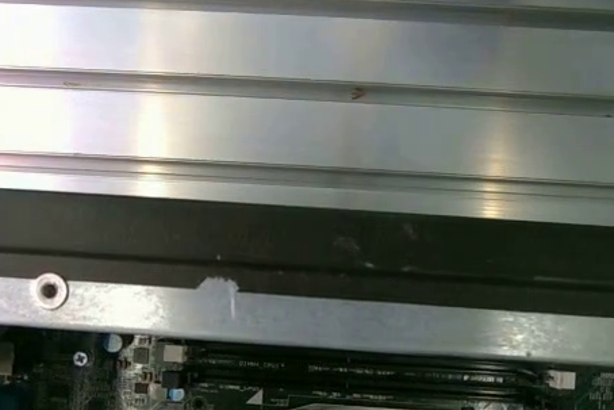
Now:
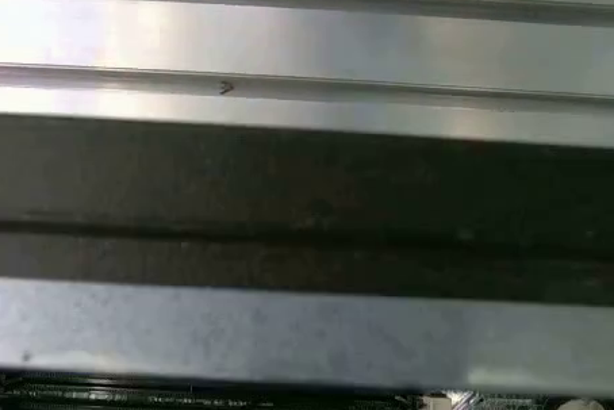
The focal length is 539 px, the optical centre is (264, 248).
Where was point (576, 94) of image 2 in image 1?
out of view
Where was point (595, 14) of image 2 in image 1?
out of view
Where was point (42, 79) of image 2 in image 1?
[197, 86]
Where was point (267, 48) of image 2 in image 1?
[397, 58]
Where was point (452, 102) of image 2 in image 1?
[564, 107]
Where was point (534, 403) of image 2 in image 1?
out of view
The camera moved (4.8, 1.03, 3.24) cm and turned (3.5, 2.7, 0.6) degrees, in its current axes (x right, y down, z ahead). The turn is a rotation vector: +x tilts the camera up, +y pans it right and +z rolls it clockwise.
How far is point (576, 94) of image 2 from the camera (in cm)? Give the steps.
Same point in image 1: out of view, so can't triangulate
Depth ≈ 22.4 cm
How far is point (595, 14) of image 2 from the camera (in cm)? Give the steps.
Same point in image 1: out of view, so can't triangulate
Depth ≈ 23.0 cm
